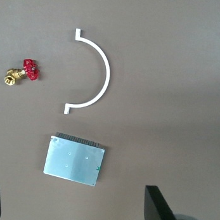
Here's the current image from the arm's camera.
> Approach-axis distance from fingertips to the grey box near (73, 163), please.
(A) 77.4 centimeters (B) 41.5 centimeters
B
